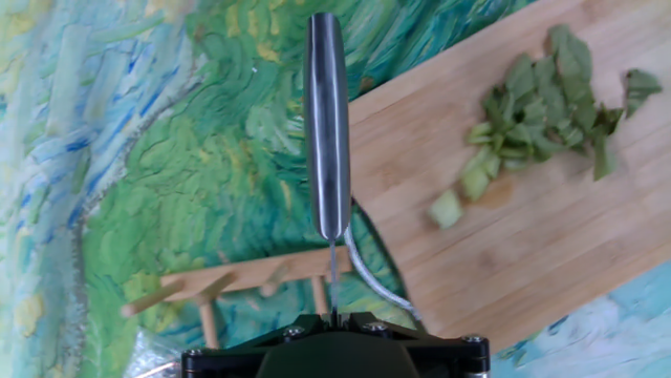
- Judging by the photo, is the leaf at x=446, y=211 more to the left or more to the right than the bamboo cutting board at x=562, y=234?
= left
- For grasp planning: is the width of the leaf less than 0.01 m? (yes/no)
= No
